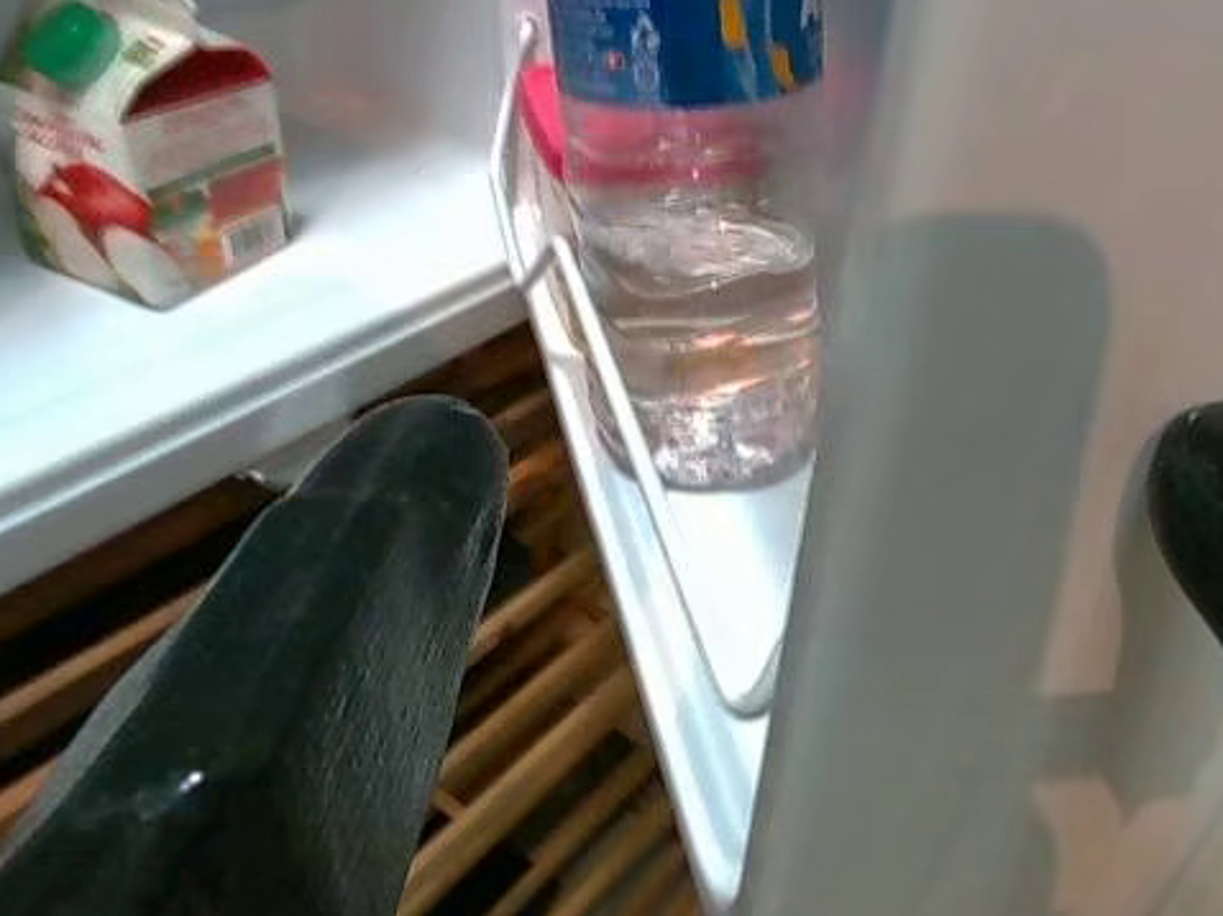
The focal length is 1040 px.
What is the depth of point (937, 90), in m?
0.09
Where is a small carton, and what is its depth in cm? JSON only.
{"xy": [142, 129], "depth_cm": 35.9}
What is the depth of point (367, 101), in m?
0.53
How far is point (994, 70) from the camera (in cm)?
8.6
